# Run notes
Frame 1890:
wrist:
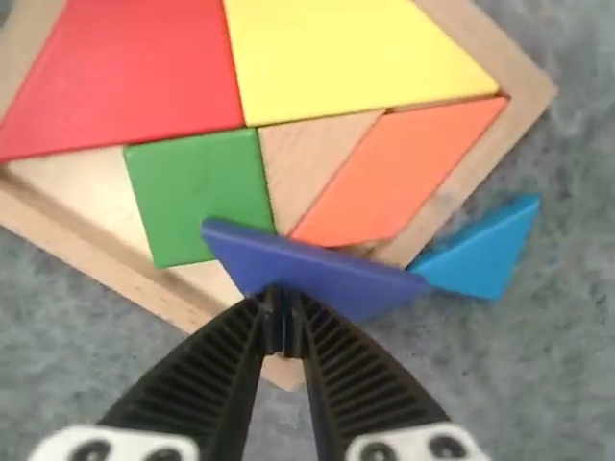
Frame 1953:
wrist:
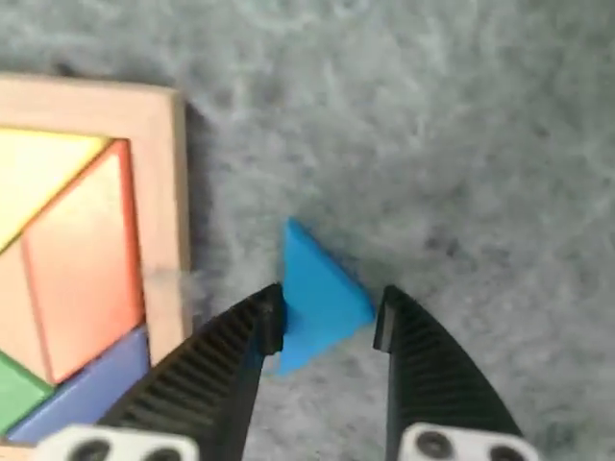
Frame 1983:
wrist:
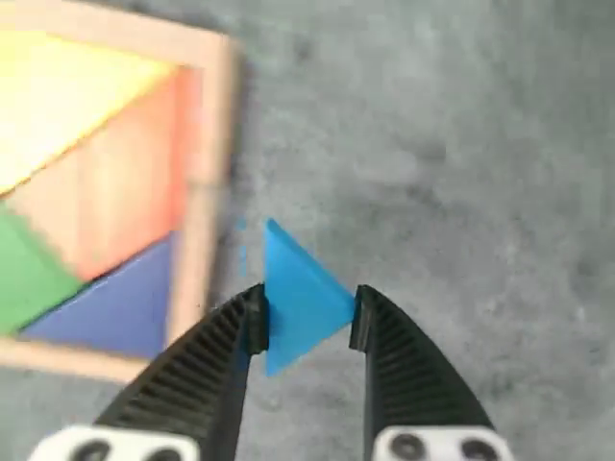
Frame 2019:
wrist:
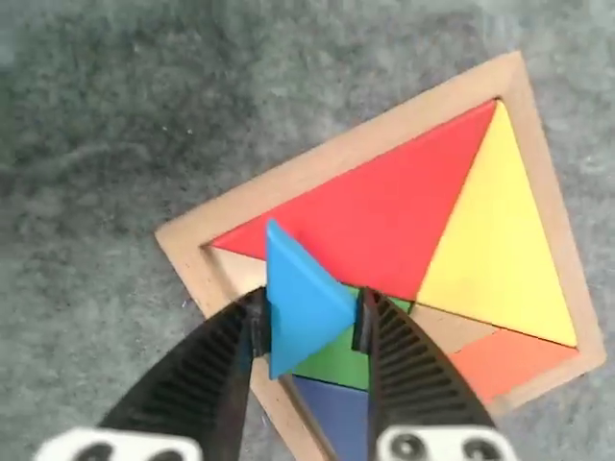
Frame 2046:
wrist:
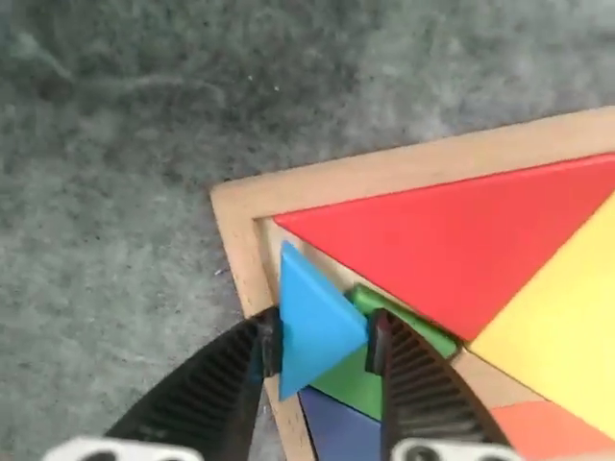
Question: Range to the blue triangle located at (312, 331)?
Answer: Around 11.6 cm.

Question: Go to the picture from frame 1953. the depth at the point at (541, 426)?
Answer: About 13.6 cm.

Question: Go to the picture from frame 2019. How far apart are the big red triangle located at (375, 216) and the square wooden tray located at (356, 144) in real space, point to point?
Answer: Around 2.3 cm, point to point.

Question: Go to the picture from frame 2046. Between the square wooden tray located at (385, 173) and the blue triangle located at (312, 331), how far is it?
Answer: Close to 4.6 cm.

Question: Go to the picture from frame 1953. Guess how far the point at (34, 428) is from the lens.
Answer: 13.1 cm.

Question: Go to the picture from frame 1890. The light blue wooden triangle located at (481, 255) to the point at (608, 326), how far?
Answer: I'd say 6.2 cm.

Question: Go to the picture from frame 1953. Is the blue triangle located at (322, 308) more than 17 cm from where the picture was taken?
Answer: No.

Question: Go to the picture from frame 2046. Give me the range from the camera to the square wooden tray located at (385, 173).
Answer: Approximately 11.1 cm.

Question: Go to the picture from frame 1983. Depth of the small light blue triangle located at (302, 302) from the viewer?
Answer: The camera is 12.0 cm from the small light blue triangle located at (302, 302).

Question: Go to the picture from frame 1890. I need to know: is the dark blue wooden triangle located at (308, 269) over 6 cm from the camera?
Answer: Yes.

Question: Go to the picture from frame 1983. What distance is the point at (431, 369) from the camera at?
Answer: I'd say 9.3 cm.

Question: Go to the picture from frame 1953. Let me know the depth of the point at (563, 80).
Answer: 9.3 cm, roughly.

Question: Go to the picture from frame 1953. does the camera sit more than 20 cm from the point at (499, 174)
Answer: No.

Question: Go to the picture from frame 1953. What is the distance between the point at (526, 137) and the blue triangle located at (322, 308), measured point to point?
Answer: Just about 6.2 cm.

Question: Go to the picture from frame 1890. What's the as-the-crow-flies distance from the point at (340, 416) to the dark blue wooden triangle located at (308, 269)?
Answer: I get 4.3 cm.

